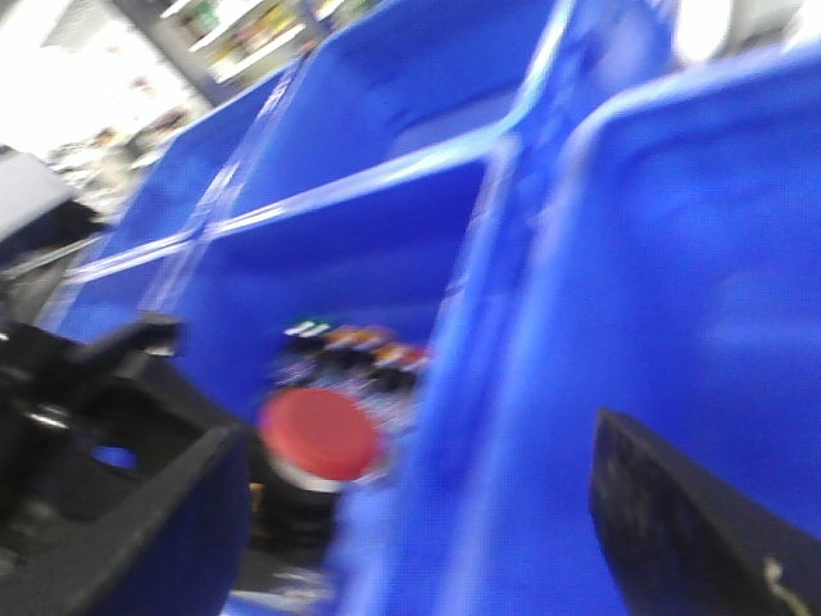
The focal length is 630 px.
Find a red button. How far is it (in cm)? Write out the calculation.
Position in the image: (322, 435)
Opposite edges: (263, 408), (379, 456)
Size in pixels = sqrt((379 - 263)^2 + (456 - 408)^2) = 126 px
True size: about 3.7 cm
Distance from the camera = focal length * true size / size in pixels = 630 * 3.7 / 126 = 18.5 cm
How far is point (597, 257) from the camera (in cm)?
29.5
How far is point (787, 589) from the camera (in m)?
0.06
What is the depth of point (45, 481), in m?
0.23
